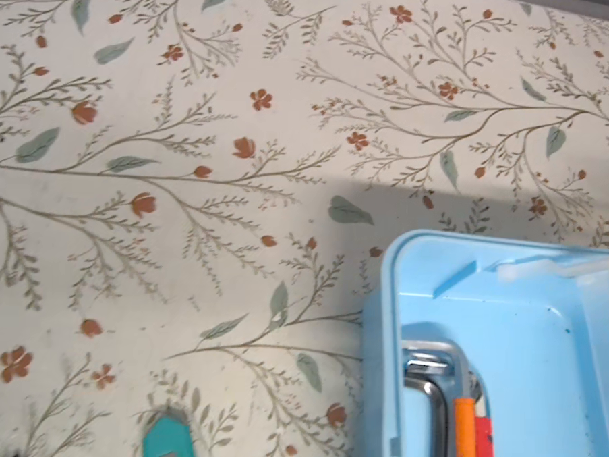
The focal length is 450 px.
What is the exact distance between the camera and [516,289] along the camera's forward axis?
283mm

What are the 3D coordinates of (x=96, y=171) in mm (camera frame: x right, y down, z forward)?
(-131, -34, 289)

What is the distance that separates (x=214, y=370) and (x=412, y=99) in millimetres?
232

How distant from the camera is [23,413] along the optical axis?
9.21 inches

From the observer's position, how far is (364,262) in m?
0.29

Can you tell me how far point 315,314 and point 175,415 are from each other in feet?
0.31

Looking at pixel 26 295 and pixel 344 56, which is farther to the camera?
pixel 344 56

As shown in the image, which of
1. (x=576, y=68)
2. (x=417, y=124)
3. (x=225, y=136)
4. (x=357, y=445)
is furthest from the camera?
(x=576, y=68)

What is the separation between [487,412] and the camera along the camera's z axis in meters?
0.26

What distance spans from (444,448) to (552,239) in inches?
6.40

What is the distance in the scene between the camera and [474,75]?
14.45 inches

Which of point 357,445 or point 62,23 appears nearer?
point 357,445

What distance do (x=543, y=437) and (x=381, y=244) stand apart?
0.14 metres

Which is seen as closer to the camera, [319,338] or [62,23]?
[319,338]

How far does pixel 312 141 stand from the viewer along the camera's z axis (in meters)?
0.32

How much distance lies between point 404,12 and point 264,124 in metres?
0.16

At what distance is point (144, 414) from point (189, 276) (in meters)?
0.07

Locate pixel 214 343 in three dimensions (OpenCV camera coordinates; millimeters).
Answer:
(-51, 62, 260)

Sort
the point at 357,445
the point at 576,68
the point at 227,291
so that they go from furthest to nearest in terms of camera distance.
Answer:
the point at 576,68, the point at 227,291, the point at 357,445

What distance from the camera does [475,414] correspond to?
0.815ft

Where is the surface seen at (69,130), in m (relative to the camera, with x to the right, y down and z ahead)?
(-0.152, -0.059, 0.297)

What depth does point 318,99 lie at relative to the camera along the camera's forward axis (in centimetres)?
33.5

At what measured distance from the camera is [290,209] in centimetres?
29.9
